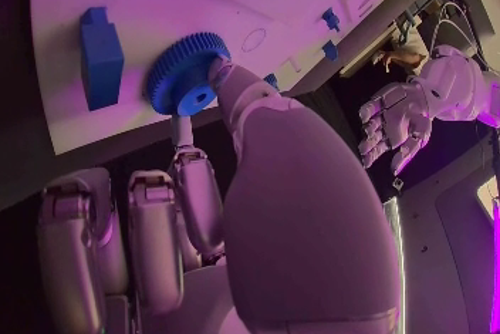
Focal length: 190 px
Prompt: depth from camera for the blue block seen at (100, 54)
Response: 4.9 centimeters

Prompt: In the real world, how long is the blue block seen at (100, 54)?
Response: 3.2 centimeters

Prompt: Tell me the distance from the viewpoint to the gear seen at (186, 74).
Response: 11.1 centimeters

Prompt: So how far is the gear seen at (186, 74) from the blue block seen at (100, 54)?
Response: 6.5 centimeters

